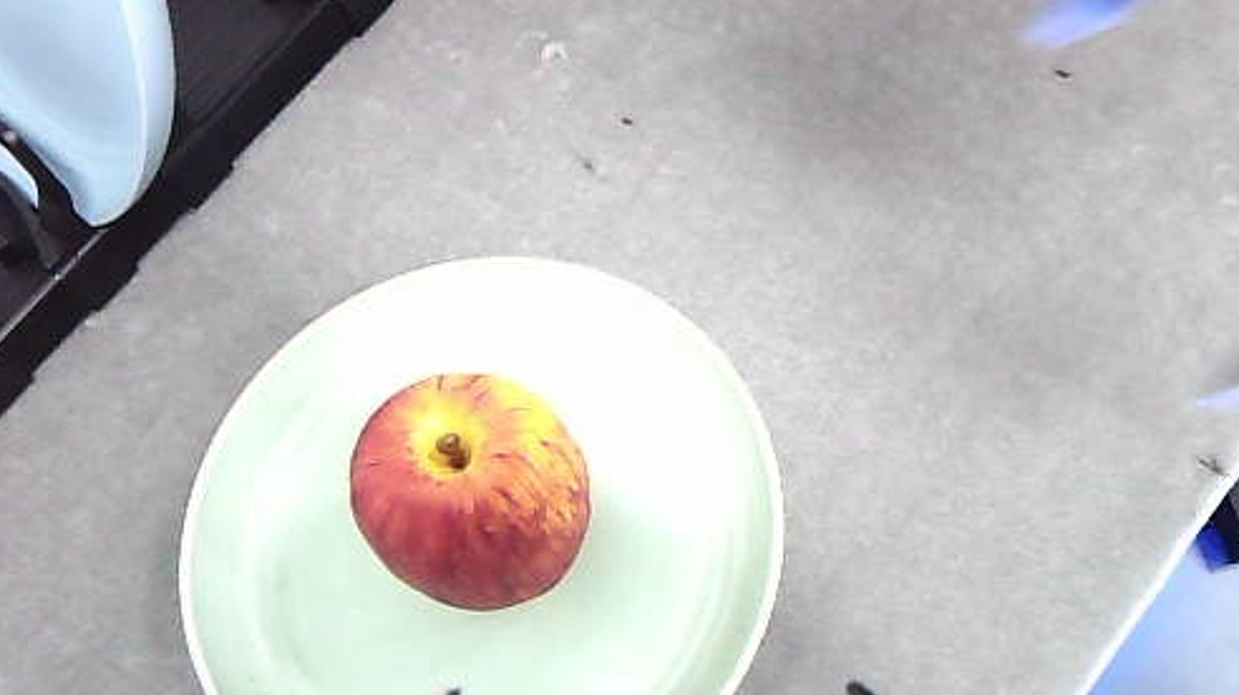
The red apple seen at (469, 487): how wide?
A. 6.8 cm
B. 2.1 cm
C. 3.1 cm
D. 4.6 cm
A
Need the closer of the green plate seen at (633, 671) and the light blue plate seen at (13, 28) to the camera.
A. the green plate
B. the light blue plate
A
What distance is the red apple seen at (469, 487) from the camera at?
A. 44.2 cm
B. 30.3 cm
B
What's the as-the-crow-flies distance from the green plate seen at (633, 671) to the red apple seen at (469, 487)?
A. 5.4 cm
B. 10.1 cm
B
